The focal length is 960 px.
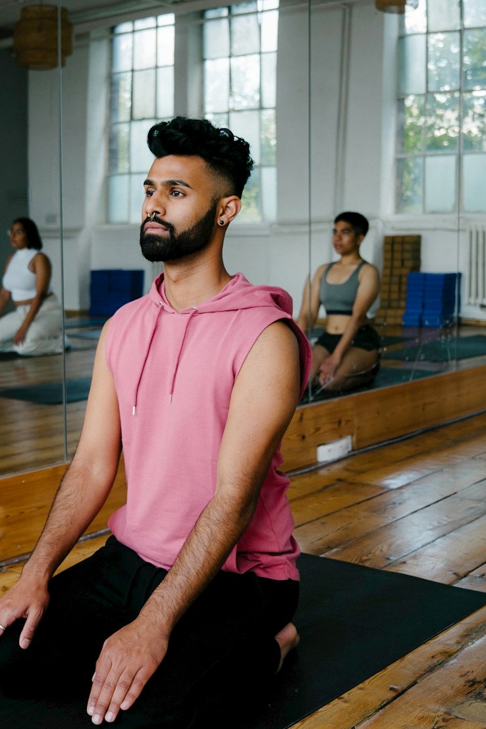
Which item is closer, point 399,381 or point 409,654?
point 409,654

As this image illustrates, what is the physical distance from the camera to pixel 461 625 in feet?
7.99

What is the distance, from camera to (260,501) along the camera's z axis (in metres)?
2.06

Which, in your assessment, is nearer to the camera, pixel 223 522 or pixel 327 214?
pixel 223 522

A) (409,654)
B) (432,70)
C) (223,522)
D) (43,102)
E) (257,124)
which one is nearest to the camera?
(223,522)

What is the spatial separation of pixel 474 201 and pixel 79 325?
274cm

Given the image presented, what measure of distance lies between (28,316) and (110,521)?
874 millimetres

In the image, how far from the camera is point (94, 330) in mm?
3014

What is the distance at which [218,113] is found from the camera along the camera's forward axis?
342cm

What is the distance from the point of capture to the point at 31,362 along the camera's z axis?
287 cm

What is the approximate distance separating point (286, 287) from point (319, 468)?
2.59 feet

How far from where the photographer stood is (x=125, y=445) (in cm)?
205

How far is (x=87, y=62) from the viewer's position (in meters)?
2.89

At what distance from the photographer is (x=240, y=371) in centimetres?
190

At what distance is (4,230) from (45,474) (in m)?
0.77

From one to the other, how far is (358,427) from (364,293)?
2.01ft

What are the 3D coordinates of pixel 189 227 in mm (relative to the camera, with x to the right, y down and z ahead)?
(-108, -276, 1927)

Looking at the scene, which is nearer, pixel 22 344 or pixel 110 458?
pixel 110 458

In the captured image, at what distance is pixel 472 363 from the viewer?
535 centimetres

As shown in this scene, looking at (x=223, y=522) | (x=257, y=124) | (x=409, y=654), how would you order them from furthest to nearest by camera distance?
(x=257, y=124), (x=409, y=654), (x=223, y=522)

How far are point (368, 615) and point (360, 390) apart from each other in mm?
2028

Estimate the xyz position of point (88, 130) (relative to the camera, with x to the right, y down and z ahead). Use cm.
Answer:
(-47, -72, 293)

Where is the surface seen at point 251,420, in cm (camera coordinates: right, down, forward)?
(2, 11, 186)
